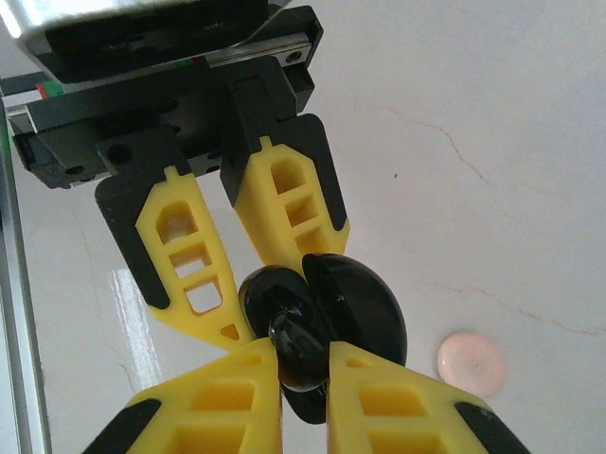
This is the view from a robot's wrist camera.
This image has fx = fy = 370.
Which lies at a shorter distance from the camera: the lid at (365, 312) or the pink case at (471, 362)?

the lid

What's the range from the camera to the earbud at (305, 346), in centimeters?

8.3 cm, roughly.

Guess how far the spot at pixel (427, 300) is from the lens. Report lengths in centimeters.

31.3 cm from the camera.

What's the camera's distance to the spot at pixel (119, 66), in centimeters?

It's about 9.2 cm away.

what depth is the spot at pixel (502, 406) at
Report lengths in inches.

11.3 in or so.

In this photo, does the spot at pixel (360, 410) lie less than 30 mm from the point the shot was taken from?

No

